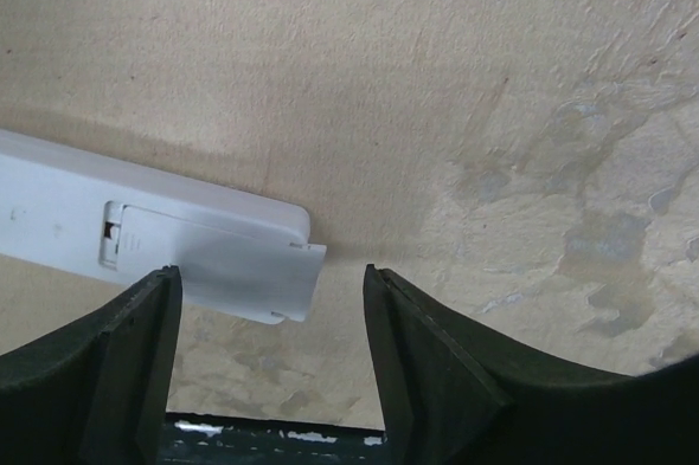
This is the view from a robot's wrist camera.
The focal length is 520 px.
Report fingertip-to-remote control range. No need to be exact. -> 7 centimeters
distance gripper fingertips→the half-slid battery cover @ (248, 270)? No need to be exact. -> 1 centimeter
